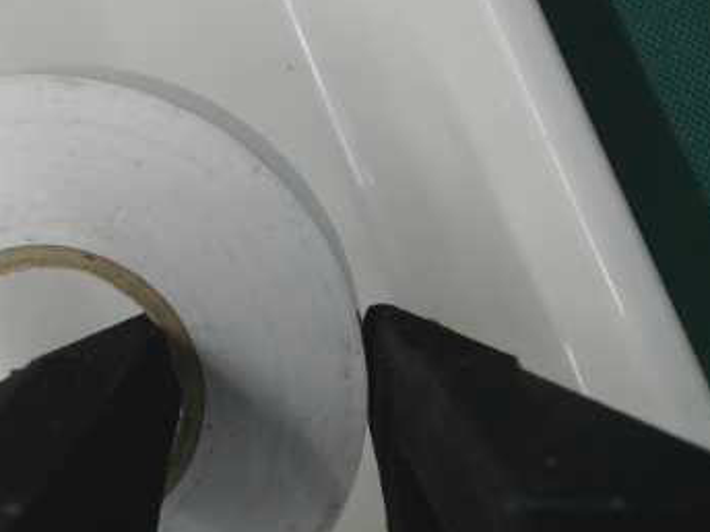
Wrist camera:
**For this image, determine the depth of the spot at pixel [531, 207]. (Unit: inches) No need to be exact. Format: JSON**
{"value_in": 8}

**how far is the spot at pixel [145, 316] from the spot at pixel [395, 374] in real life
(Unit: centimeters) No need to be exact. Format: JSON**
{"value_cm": 3}

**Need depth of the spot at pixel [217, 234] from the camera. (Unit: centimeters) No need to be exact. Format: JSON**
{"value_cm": 15}

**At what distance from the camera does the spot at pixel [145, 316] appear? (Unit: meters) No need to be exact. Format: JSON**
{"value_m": 0.15}

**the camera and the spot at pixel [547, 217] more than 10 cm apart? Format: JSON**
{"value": true}

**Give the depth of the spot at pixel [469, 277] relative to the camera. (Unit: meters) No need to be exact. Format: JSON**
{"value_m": 0.23}

